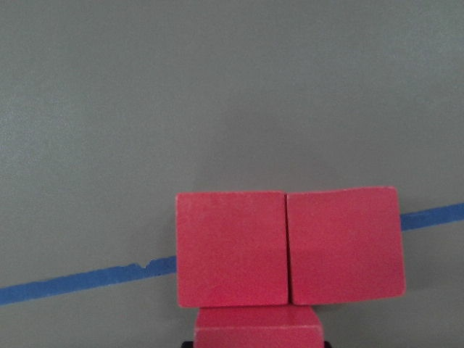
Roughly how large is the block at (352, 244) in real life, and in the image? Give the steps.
Real size ≈ 5.0 cm
Opposite edges: (290, 250), (401, 241)
Size in the image = √((401 - 290)² + (250 - 241)²) = 111 px
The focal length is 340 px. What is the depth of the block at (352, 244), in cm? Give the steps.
Depth = focal length · real size / size in the image = 340 · 5.0 / 111 = 15.3 cm
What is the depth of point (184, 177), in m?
0.20
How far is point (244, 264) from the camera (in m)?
0.15
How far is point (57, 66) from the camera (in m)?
0.20
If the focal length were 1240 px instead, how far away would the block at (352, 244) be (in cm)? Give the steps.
Depth = focal length · real size / size in the image = 1240 · 5.0 / 111 = 55.9 cm
